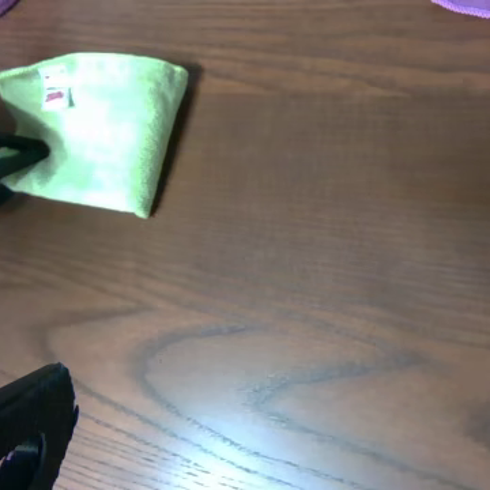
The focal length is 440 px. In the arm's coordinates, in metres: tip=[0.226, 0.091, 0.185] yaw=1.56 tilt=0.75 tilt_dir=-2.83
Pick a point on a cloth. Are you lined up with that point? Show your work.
Cloth: at (105, 135)
Going straight down, the gripper lands at: (374, 381)
Gap right in the picture ~ -0.191 m
Gap up in the picture ~ 0.179 m
Picture right, in the arm's axes = (cos(yaw), sin(yaw)) = (cos(1.56), sin(1.56)) = (0.011, 1.000)
Picture up, in the arm's axes = (-sin(yaw), cos(yaw)) = (-1.000, 0.011)
Move = gap right * picture right + gap up * picture up = -0.191 * (0.011, 1.000) + 0.179 * (-1.000, 0.011) = (-0.181, -0.189) m
Target = tip + move = (0.226, 0.091) + (-0.181, -0.189) = (0.045, -0.098) m
Length of the move = sqrt((-0.181)**2 + (-0.189)**2) = 0.262 m
Lined up (within 0.02 m)? 0.262 >= 0.02, so no
